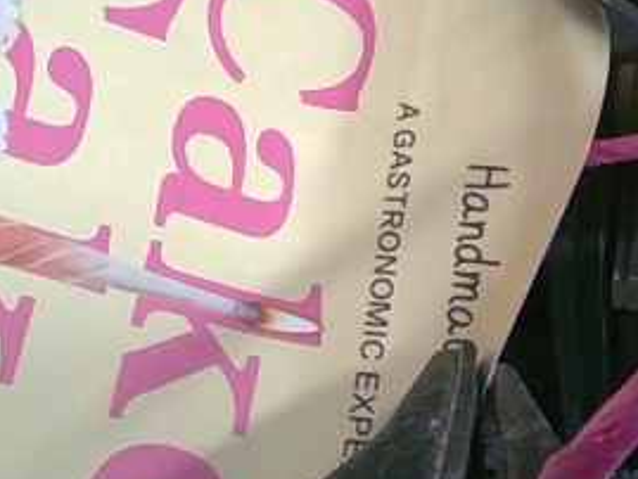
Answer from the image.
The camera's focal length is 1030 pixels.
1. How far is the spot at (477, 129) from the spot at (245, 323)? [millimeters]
50 millimetres
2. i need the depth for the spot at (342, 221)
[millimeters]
174 millimetres
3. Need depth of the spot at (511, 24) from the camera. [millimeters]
172 millimetres
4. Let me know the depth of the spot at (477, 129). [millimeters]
172 millimetres
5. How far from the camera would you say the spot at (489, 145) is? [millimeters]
170 millimetres
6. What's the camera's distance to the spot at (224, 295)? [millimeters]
172 millimetres
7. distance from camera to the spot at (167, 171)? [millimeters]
172 millimetres
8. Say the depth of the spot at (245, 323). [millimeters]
172 millimetres
